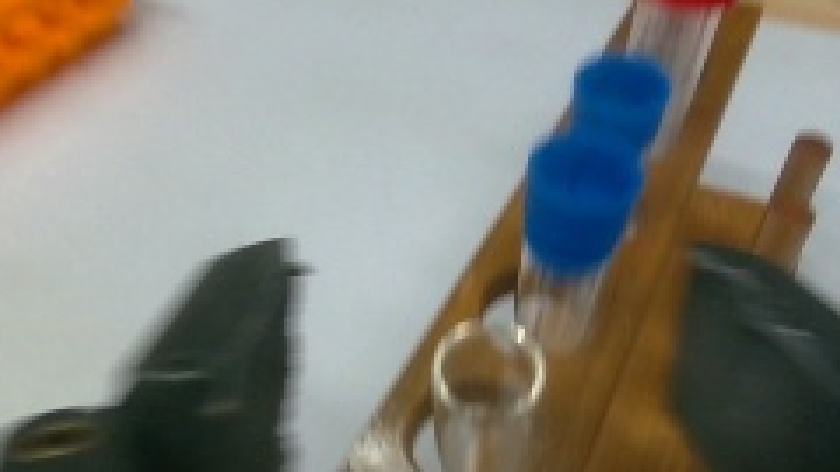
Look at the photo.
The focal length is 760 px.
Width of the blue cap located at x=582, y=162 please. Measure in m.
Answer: Looks like 0.015 metres.
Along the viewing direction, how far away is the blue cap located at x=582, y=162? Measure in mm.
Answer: 111 millimetres from the camera.
